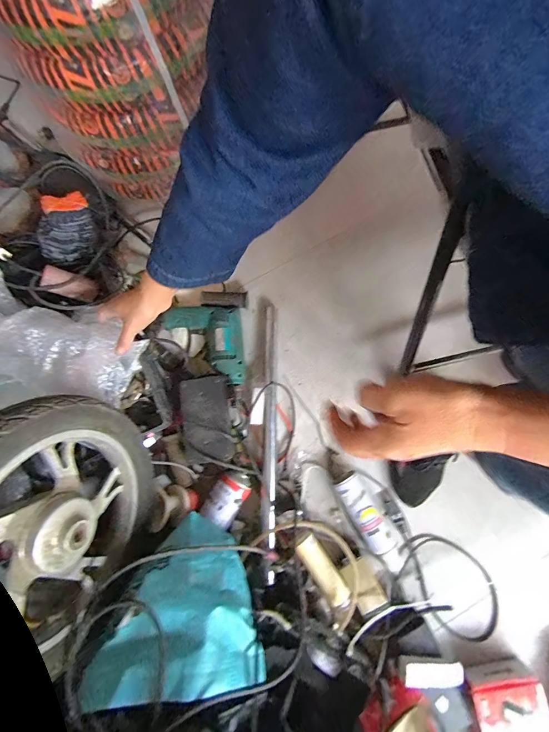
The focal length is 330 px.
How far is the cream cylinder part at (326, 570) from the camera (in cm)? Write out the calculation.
Opposite edges: (300, 536), (346, 607)
Physical size ≈ 15.3 cm
Apparent size = √((346 − 300)² + (607 − 536)²) = 85 px
Depth = focal length × physical size / apparent size = 330 × 15.3 / 85 = 59.4 cm
